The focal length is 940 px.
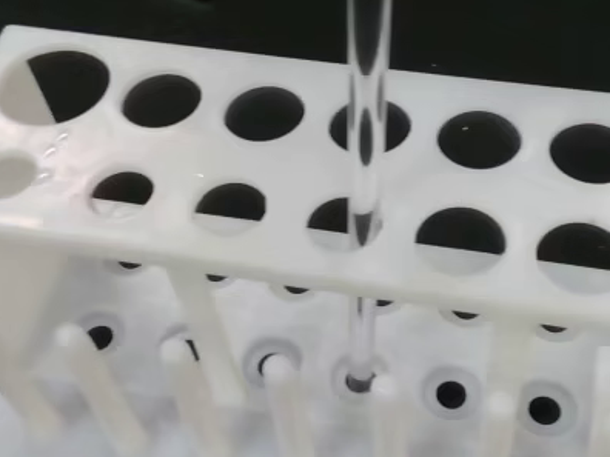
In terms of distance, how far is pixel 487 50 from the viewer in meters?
0.38

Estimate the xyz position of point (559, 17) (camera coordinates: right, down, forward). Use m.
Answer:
(0.106, -0.088, 0.387)

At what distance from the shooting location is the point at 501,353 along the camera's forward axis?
224 mm

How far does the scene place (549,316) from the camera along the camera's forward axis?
206 millimetres

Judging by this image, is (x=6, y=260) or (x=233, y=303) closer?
(x=6, y=260)

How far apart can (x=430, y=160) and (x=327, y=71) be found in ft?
0.14

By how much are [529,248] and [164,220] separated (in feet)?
0.29

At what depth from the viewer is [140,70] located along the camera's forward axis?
26.3 centimetres

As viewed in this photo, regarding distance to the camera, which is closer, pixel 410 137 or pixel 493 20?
pixel 410 137

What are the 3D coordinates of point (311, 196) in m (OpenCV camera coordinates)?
(0.002, -0.008, 0.230)

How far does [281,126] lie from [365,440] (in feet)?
0.37

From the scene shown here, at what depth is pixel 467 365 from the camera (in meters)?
0.29

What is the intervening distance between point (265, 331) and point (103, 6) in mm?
184

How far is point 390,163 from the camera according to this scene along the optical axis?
234mm

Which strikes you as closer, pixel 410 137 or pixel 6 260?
pixel 410 137

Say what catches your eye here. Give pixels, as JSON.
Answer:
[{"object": "glass rod", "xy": [364, 140]}]

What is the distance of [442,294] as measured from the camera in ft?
0.69

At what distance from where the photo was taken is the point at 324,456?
0.28 meters
